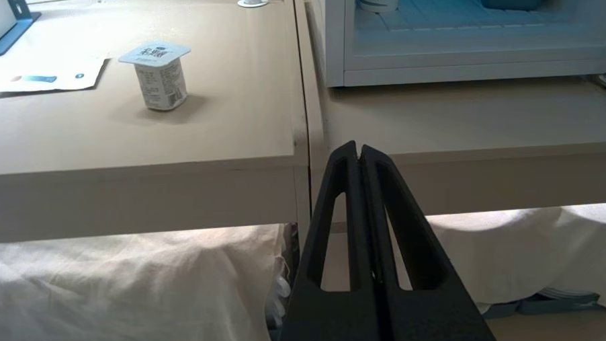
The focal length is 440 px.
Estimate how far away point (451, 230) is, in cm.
71.8
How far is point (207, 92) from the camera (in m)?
0.554
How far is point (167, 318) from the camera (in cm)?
74.4
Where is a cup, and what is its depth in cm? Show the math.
Position in the image: (156, 74)
Opposite edges: (154, 42), (154, 110)
Span in pixels = 110 - 42 = 68 px
True span ≈ 7.9 cm
Distance = focal length · true span / span in pixels = 440 · 7.9 / 68 = 51.1 cm
